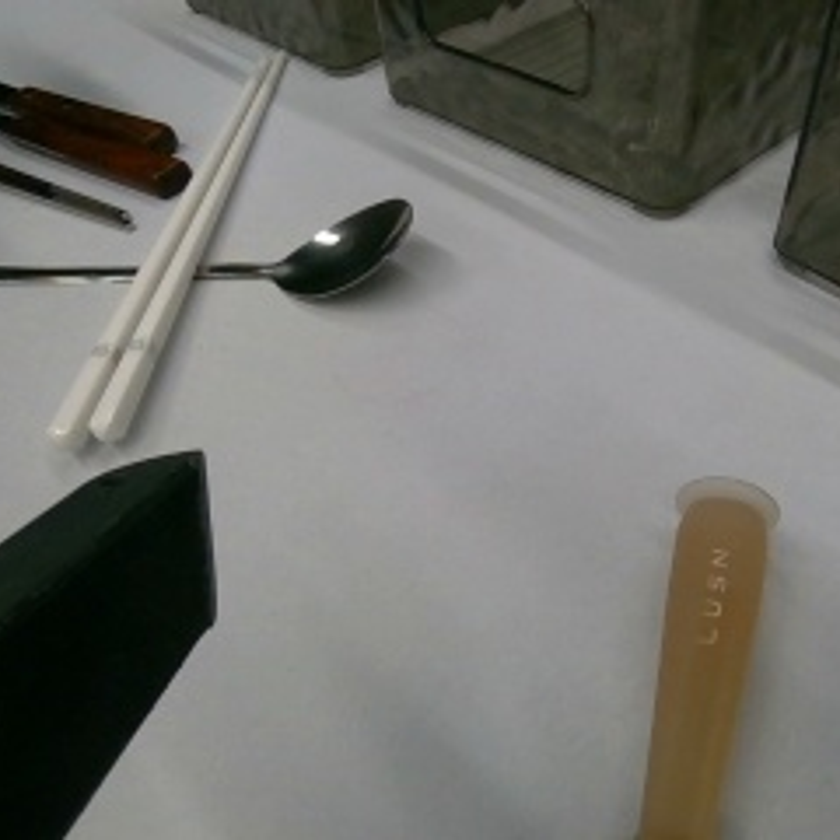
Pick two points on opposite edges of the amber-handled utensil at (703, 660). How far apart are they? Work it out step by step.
True span ≈ 1.6 cm
Opposite edges: (658, 655), (749, 665)
Span in pixels = √((749 − 658)² + (665 − 655)²) = 92 px
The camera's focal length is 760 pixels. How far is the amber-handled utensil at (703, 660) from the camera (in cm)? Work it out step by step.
Depth = focal length × true span ÷ span in pixels = 760 × 1.6 ÷ 92 = 13.2 cm
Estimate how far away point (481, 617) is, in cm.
15.6
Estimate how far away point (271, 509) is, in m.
0.18
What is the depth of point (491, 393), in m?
0.20
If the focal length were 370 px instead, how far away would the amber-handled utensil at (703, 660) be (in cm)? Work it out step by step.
Depth = focal length × true span ÷ span in pixels = 370 × 1.6 ÷ 92 = 6.4 cm
